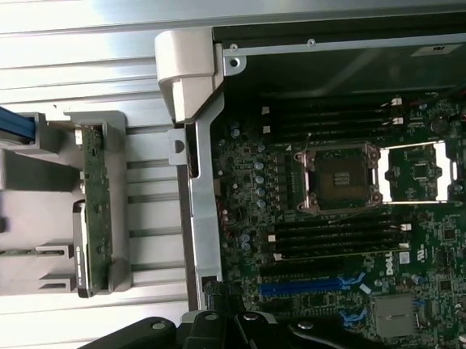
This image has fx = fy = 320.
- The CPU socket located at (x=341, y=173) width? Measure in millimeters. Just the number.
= 81
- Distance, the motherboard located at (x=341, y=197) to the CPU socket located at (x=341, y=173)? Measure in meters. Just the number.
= 0.027
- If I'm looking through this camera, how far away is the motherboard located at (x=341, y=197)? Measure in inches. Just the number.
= 13.9
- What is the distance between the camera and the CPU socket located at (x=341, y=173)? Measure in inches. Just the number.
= 13.9
